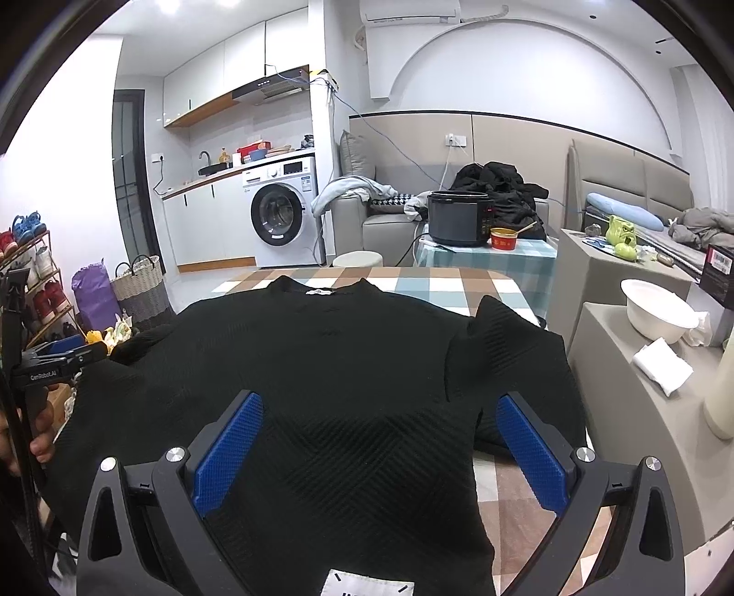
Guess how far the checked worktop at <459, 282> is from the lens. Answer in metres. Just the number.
0.593
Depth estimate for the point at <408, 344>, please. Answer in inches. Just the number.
15.0
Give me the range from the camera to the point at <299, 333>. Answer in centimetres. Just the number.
41.5
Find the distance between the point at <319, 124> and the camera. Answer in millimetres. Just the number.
1795
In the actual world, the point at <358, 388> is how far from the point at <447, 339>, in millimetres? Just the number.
148
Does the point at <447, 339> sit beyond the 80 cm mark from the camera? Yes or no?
No
